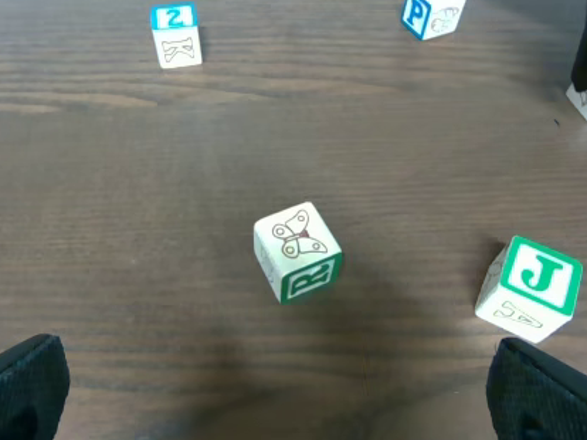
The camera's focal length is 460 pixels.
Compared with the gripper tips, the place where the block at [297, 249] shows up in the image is higher.
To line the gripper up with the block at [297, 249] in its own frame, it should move 0.4 inches right and 1.4 inches down.
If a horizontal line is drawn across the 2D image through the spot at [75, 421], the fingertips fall above it.
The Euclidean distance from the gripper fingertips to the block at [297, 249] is 4.1 inches.
